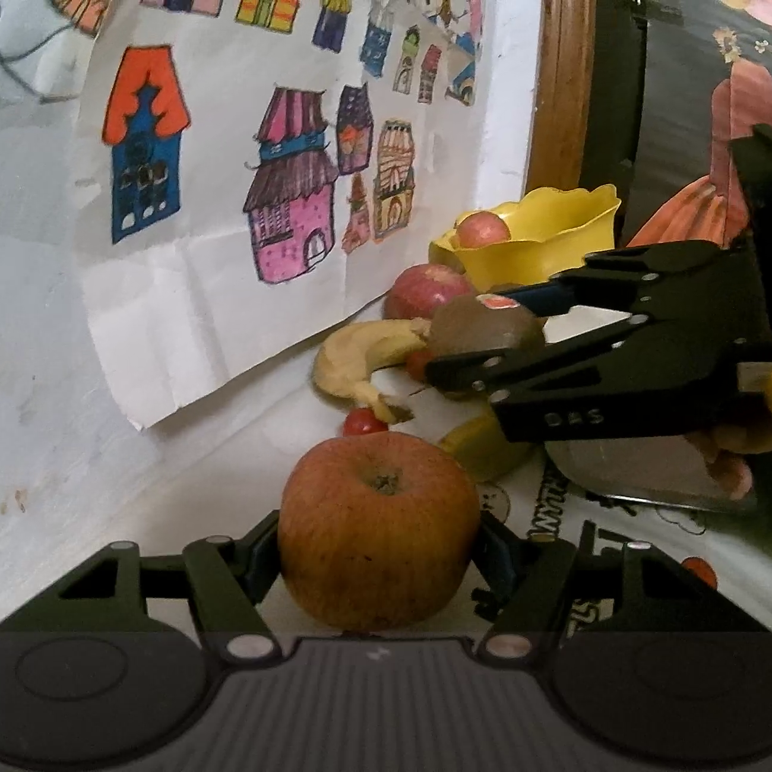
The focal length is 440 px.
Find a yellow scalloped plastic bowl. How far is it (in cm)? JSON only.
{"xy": [582, 228], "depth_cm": 35.1}
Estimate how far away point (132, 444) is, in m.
0.177
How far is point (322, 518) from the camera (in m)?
0.115
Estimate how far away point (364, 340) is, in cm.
28.3
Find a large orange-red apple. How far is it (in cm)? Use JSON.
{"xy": [380, 518], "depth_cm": 11.4}
